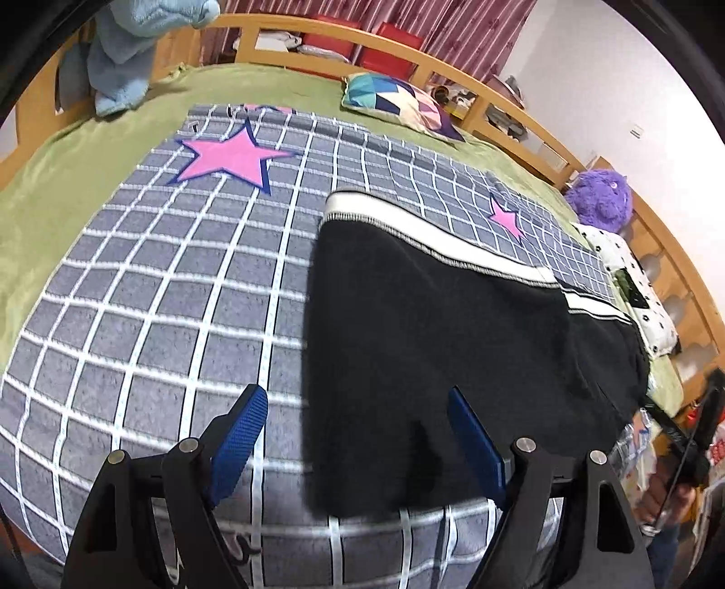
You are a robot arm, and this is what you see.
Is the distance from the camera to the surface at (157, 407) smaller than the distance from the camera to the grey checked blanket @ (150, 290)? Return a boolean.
true
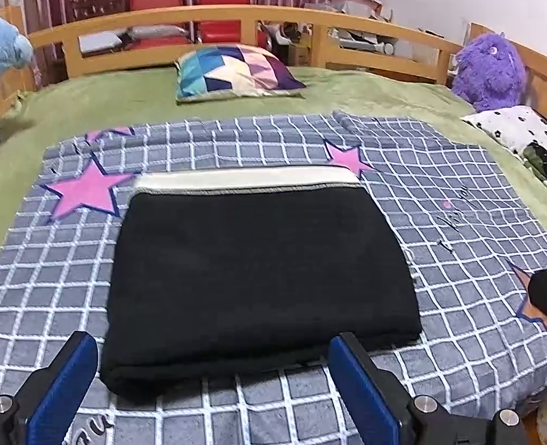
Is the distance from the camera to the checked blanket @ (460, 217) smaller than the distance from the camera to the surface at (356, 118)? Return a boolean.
true
